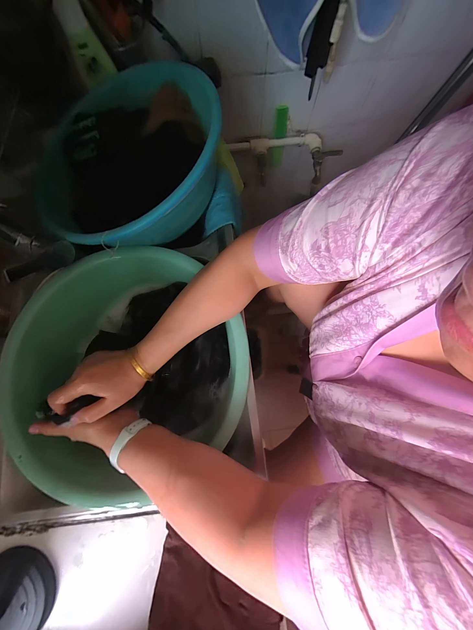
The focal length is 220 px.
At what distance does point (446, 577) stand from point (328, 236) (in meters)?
0.245

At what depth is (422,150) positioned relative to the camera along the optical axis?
0.528 ft

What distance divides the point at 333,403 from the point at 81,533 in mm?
409

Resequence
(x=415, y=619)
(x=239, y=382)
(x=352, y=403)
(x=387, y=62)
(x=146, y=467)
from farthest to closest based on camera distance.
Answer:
(x=387, y=62), (x=239, y=382), (x=146, y=467), (x=352, y=403), (x=415, y=619)

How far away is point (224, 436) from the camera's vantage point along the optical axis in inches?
13.07

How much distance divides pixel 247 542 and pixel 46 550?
321mm

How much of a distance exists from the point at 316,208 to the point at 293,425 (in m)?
1.080

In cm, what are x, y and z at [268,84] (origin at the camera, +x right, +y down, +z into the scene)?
(8.5, -61.8, 58.8)

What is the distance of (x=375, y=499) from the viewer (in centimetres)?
17.7

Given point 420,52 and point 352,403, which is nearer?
point 352,403

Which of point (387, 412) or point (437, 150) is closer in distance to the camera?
point (437, 150)

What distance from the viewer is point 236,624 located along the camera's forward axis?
0.277 metres

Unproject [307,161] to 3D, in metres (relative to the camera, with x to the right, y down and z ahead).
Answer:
(0.250, -0.539, 0.770)

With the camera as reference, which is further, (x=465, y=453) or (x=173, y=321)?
(x=173, y=321)

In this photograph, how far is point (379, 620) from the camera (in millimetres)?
133

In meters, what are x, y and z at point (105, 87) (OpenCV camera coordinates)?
(-0.257, -0.446, 0.430)

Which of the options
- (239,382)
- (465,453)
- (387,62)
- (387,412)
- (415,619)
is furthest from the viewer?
(387,62)

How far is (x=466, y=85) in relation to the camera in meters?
0.503

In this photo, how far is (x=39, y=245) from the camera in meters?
0.347

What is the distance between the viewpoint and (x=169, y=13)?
434 millimetres

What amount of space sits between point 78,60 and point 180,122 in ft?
0.761

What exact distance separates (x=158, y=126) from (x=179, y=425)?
0.521 m

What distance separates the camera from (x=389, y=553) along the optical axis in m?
0.142
